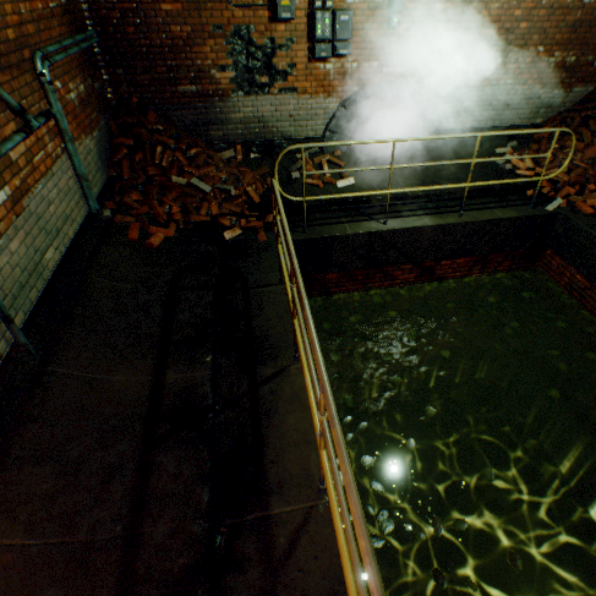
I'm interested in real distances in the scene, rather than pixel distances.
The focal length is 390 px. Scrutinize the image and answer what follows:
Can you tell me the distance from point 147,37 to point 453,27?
16.1 feet

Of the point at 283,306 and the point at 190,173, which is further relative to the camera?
the point at 190,173

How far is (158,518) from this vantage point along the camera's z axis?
2795 millimetres

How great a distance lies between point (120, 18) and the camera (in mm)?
5546

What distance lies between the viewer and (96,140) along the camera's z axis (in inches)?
214

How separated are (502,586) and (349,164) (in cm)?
762

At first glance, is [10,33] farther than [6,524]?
Yes

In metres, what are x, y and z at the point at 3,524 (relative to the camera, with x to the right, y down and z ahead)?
(-1.73, 1.33, 2.56)

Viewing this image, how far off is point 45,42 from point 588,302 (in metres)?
8.02

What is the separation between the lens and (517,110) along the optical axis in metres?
7.17

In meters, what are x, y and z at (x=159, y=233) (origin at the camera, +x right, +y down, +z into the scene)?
(-1.84, -0.90, 5.37)

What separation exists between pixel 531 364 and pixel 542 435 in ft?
4.52

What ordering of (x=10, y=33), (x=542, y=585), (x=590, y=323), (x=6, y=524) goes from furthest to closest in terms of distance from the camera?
1. (x=542, y=585)
2. (x=590, y=323)
3. (x=10, y=33)
4. (x=6, y=524)

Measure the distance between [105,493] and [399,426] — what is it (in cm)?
673

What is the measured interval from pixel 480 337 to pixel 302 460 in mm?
6042

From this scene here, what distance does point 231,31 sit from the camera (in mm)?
5791

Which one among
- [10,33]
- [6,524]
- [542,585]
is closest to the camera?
[6,524]

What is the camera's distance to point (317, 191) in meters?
6.53

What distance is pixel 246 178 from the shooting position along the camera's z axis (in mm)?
6437

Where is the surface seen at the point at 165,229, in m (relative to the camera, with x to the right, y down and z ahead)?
(-1.78, -0.96, 5.44)

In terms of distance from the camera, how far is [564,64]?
6717 mm

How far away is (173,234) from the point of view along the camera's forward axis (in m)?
5.47

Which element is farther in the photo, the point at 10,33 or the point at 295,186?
the point at 295,186
